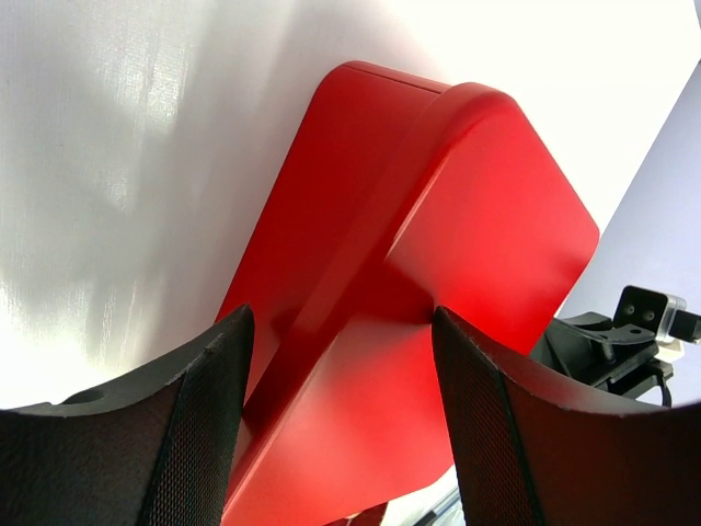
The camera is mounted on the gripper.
Q1. How much distance separates the camera from pixel column 482, row 22? In cm, please. Round it. Number only.
A1. 20

Q2. So how far away from us is pixel column 597, row 316 in this picture? In cm, please. Round it. Number only.
A2. 35

Q3. Check: pixel column 589, row 38 nearer than 60 cm to camera? Answer yes or no.
A3. yes

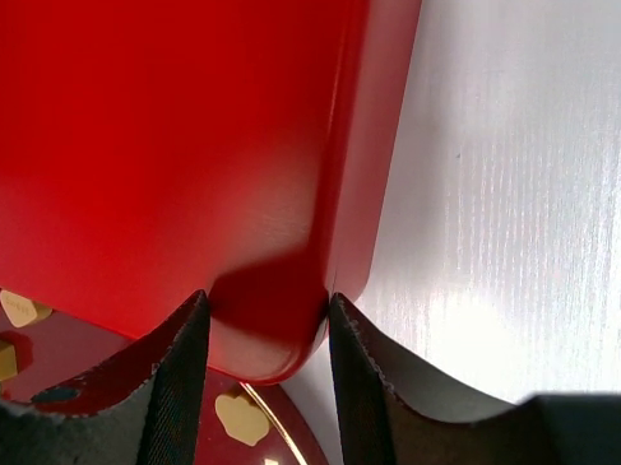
Q4. How much distance separates the camera from pixel column 237, row 334? In cm, please. Round it. Number only.
A4. 15

Q5. So how far away from us is pixel column 473, row 125 in this picture? In cm, please. Round it. Number only.
A5. 17

Q6. Check: pixel column 154, row 129 nearer than 22 cm to camera? Answer yes or no.
A6. yes

